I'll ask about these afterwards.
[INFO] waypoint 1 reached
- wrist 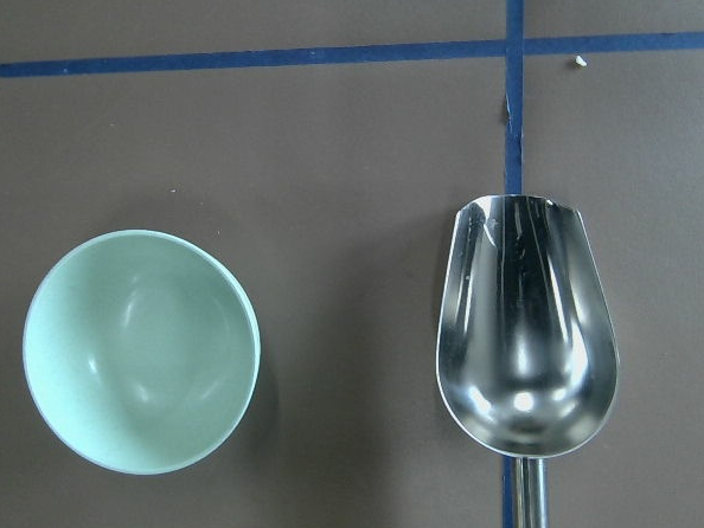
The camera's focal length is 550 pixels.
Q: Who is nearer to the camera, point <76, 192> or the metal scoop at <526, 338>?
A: The closer one is the metal scoop at <526, 338>.
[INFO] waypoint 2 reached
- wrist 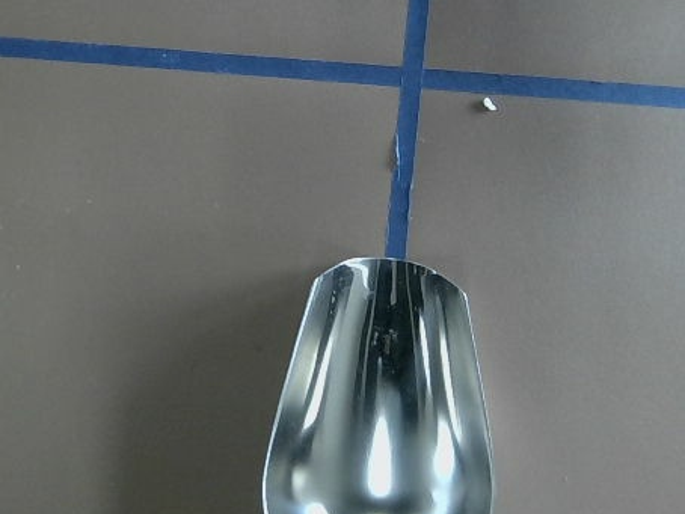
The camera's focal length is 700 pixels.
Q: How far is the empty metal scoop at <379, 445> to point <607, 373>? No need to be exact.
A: Roughly 115 millimetres.
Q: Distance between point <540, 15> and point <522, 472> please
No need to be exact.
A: 220 millimetres
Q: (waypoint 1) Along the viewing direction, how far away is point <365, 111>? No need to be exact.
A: Depth: 341 millimetres.
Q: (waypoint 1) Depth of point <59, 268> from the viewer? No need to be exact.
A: Roughly 306 millimetres from the viewpoint.
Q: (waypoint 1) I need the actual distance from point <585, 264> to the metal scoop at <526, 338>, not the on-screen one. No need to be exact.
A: Estimated: 54 millimetres.
